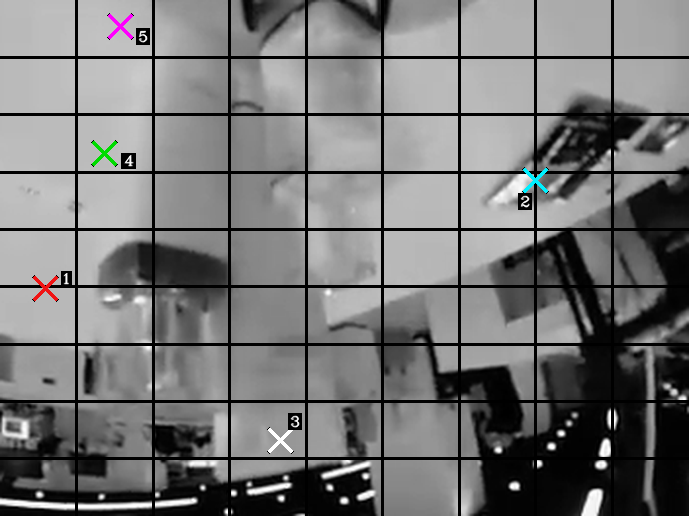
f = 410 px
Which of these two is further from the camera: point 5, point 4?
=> Point 4.
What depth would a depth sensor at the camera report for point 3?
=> Around 13.2 cm.
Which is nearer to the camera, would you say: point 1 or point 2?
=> Point 2.
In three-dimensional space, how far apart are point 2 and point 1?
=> Around 56.6 cm.
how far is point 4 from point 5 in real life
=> Around 10.6 cm.
